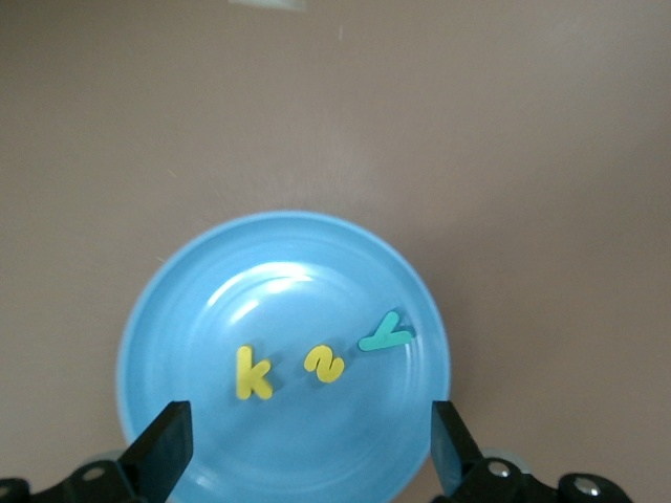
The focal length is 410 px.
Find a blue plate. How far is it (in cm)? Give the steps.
Location: (278, 285)
Edge pixels: (118, 357), (448, 357)
Size in the image = 448 - 118 = 330 px
Actual size ≈ 20.1 cm
Depth = focal length · actual size / size in the image = 410 · 20.1 / 330 = 25.0 cm
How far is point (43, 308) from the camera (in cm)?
25.7
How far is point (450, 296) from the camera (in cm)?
28.4
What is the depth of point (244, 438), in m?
0.26
